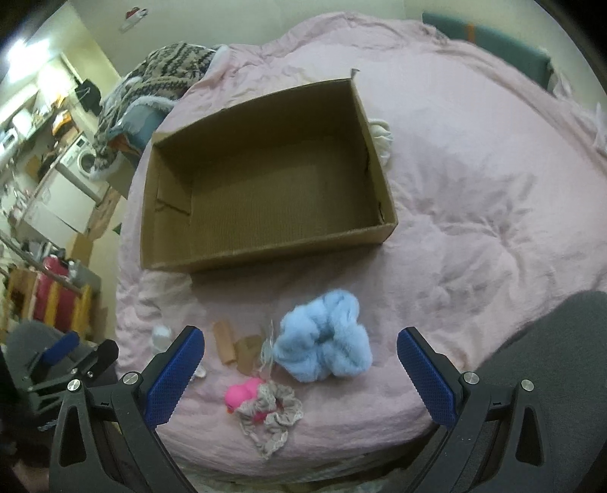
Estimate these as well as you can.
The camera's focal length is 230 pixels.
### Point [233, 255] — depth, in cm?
21.6 centimeters, roughly.

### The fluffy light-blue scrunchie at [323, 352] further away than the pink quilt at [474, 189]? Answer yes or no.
No.

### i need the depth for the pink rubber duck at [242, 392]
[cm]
Looks like 19.5 centimeters.

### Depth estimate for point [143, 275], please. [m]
Depth: 0.361 meters.

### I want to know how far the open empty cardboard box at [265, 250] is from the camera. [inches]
Close to 8.3 inches.

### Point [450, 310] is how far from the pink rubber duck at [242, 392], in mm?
It comes to 225 millimeters.

